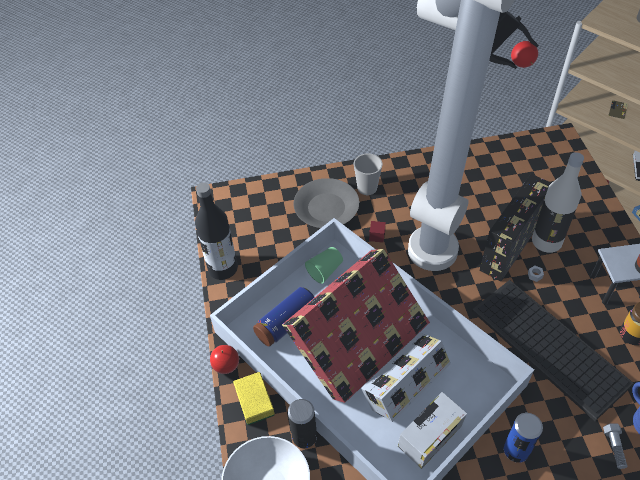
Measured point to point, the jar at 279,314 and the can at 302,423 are 0.3 metres apart.
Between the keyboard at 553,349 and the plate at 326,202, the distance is 0.7 metres.
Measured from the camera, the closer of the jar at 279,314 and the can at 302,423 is the can.
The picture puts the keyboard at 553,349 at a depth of 1.6 metres.
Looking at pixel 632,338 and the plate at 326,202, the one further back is the plate at 326,202.
